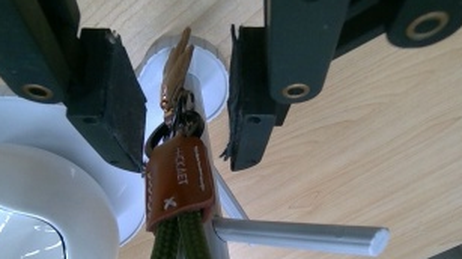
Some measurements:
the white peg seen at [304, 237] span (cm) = 4
